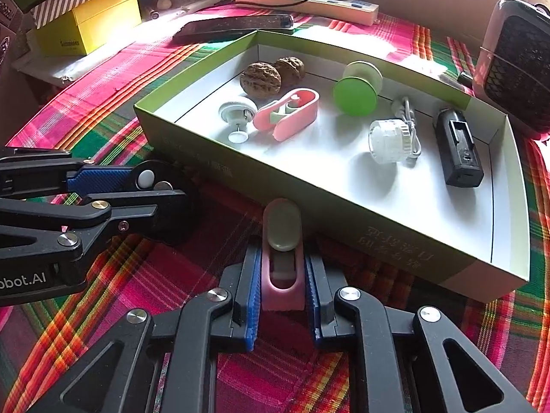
How far is the pink holder at column 275, row 299 from me, looking through this camera in cm?
10.0
Quick one: depth of the shallow green-and-white box at column 463, row 239 in cm?
12.6
How far off is the shallow green-and-white box at column 463, row 239 from the pink holder at column 275, row 299 in cm?
11.5
What's the minimum gripper opening that fits around the pink holder at column 275, row 299 in cm?
1.7
